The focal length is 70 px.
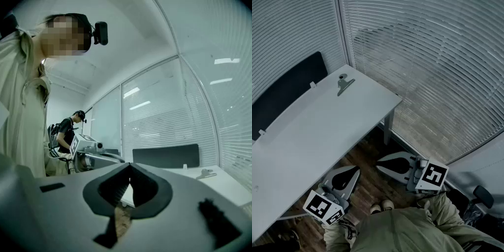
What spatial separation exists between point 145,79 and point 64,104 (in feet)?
10.49

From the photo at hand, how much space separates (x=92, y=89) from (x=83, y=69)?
848 mm

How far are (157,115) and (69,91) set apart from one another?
3.77 meters

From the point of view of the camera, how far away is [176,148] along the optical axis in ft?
2.19

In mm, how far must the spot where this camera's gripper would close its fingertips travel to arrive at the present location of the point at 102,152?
126

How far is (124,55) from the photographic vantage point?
169.4 cm

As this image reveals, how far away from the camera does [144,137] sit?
98.4cm

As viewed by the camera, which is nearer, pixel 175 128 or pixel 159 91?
pixel 175 128

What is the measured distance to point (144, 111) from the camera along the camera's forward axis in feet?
3.48

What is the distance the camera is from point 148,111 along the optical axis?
1008 mm

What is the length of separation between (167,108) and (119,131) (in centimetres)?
85.3

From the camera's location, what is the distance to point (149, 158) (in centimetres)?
84.7

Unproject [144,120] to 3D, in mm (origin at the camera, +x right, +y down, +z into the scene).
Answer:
(262, -81, 1031)

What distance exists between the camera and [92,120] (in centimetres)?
212.0

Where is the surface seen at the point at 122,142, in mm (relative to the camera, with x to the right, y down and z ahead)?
(-54, 264, 1209)

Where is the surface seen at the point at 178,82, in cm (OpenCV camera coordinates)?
(70.7, -59.1, 77.9)

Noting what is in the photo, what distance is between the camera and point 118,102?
1470mm

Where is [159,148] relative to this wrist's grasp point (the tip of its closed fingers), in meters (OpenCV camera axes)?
(0.386, 0.207, 0.679)

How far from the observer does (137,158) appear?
0.96 metres

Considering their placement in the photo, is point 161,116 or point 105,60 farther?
point 105,60

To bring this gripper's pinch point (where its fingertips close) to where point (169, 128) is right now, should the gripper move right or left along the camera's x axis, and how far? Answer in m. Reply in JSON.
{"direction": "right", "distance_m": 0.510}

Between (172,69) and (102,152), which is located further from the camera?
(172,69)

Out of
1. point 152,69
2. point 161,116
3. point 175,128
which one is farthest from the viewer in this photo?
point 152,69

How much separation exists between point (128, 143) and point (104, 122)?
81.8 centimetres

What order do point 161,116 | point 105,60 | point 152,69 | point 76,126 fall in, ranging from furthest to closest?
point 76,126
point 105,60
point 152,69
point 161,116

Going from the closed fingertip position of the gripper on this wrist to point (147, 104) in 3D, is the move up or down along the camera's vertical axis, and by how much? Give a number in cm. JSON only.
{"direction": "up", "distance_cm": 36.8}

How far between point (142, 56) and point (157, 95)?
1172 mm
